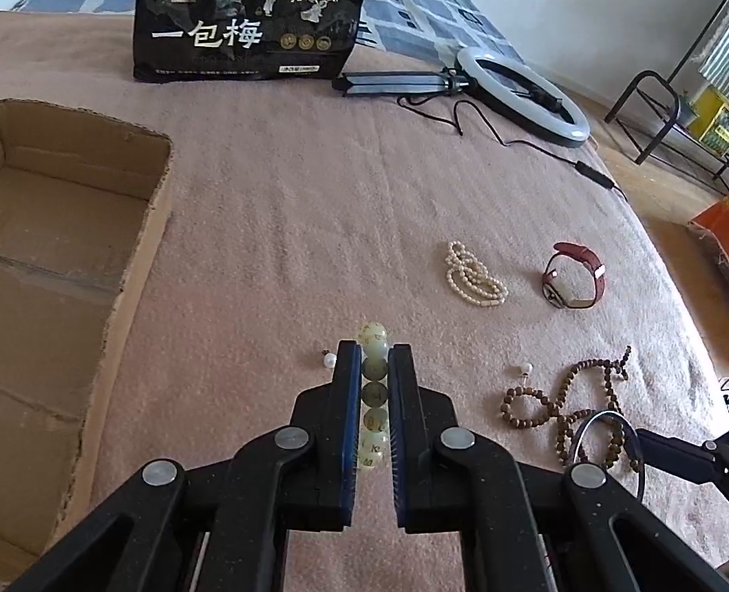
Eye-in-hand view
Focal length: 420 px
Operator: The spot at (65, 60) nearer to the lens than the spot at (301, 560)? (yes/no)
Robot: No
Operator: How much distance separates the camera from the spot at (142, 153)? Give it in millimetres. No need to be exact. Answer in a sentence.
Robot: The estimated depth of the spot at (142, 153) from the camera is 232 millimetres.
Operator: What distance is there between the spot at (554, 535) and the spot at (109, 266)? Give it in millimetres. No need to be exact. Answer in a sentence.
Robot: The distance from the spot at (554, 535) to the spot at (109, 266) is 260 millimetres.
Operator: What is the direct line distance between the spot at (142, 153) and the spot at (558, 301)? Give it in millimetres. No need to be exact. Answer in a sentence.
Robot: The estimated distance from the spot at (558, 301) to the spot at (142, 153) is 357 millimetres.
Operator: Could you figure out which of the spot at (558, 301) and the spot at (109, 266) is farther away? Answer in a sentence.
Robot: Comparing how far the spot at (558, 301) and the spot at (109, 266) are from the camera, the farther is the spot at (558, 301).
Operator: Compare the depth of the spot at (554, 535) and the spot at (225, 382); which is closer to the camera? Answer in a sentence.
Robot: Comparing how far the spot at (554, 535) and the spot at (225, 382) are from the camera, the nearer is the spot at (554, 535).
